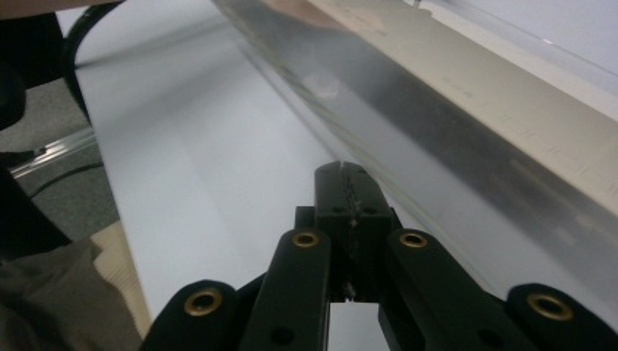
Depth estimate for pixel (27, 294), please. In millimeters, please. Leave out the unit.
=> 234
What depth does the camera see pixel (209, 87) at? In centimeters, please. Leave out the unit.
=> 26.1
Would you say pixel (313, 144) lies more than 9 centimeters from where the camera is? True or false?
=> true
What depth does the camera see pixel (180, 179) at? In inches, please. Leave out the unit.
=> 8.3
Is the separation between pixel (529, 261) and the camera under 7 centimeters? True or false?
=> false
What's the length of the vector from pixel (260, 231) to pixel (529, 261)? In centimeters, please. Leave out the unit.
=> 14.3
